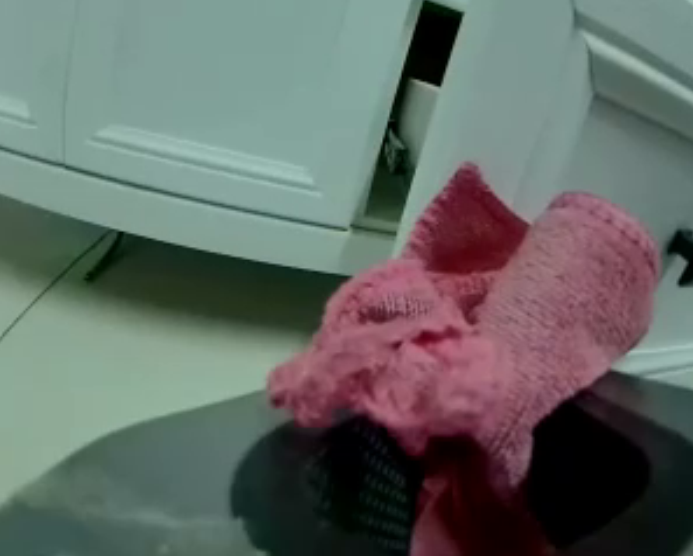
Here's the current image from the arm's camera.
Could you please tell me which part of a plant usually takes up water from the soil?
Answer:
The roots
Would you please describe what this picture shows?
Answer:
A crumpled pink cloth is in front of white cabinets, above a dark grey surface with black openings, with a pale floor visible to the left.
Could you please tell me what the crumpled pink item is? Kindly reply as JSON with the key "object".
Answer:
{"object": "cloth"}
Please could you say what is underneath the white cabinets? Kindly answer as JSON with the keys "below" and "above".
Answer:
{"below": "pale floor", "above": "white cabinets"}
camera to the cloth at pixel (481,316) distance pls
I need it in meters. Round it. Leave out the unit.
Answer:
0.07
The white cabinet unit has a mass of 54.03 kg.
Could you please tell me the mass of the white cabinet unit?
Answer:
The white cabinet unit has a mass of 54.03 kg.
